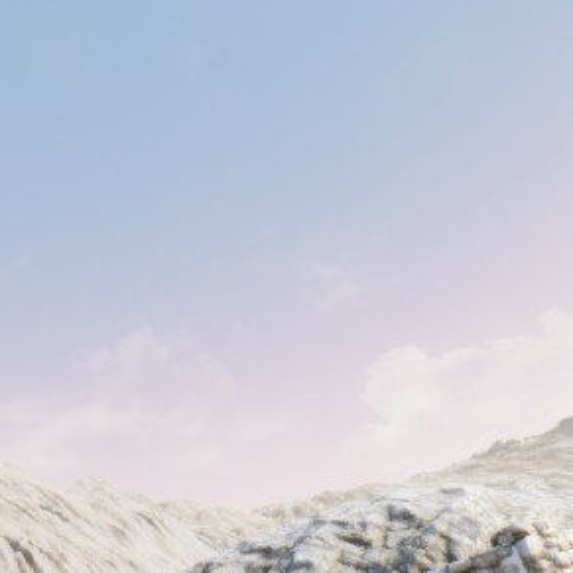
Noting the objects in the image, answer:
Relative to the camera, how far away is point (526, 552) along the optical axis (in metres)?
8.95

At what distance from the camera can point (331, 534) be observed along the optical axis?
63.4 feet

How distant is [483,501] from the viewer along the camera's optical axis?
20.6 meters

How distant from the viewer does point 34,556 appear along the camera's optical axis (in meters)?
43.0

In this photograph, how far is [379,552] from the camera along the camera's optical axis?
687 inches

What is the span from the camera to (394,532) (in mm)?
18663

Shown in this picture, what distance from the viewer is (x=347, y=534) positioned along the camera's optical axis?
19246 millimetres

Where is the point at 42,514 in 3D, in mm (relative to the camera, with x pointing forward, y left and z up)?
(55073, 21966, -20400)

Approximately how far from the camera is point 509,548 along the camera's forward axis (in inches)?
358

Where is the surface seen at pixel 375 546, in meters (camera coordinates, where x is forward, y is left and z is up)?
(17.96, -2.37, -7.26)

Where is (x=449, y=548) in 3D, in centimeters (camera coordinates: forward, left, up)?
(1673, -411, -675)

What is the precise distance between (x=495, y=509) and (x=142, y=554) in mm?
55729

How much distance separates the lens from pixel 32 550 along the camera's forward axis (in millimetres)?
43971
